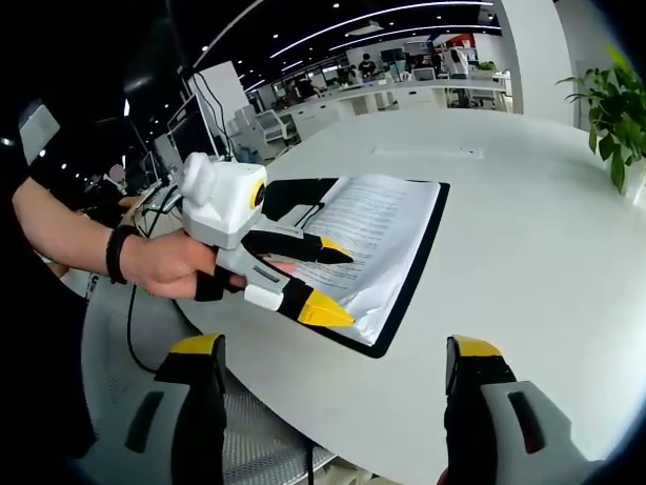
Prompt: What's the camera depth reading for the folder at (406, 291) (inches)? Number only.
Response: 8.9

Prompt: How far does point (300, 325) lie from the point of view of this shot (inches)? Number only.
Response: 9.5

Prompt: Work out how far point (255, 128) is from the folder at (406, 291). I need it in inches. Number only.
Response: 153.5

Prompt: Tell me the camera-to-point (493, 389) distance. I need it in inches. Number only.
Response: 1.8

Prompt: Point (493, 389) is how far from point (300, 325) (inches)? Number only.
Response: 8.6

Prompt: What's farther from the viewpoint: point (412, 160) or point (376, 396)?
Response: point (412, 160)

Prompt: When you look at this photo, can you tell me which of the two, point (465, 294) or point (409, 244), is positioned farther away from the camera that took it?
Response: point (409, 244)

